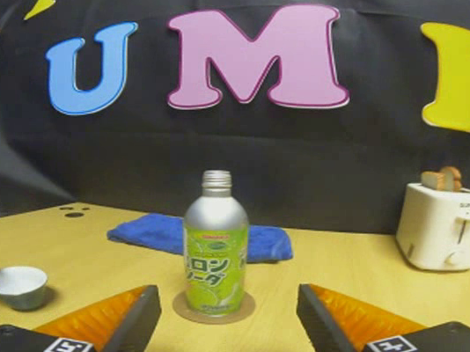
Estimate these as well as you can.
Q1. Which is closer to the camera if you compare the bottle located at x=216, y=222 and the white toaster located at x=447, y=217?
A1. bottle

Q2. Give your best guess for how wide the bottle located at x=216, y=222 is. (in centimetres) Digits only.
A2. 6.3

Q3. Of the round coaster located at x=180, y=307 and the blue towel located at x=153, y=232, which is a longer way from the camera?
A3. blue towel

